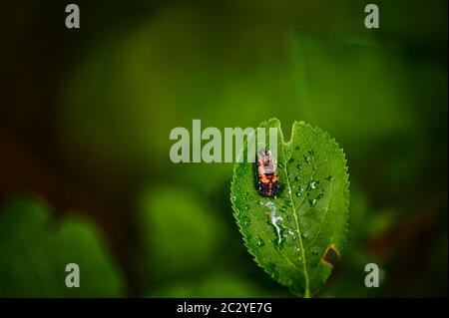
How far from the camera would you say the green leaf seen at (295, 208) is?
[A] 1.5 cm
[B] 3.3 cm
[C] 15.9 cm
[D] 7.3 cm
C
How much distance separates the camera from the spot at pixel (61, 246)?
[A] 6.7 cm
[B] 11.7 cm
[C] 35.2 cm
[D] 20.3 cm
D
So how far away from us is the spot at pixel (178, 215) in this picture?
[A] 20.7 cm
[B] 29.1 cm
A
